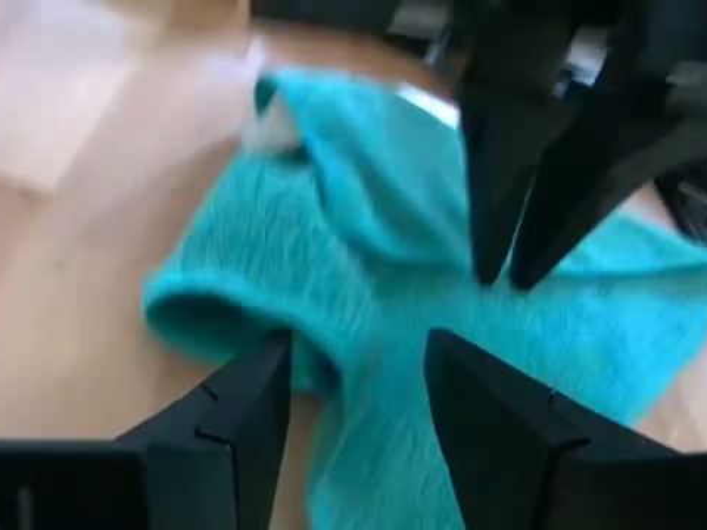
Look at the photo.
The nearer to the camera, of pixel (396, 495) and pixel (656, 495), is pixel (656, 495).
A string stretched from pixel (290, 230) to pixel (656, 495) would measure 10.5 cm.
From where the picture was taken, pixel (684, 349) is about 23.1 cm away.
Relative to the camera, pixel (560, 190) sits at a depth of 15.9 cm.
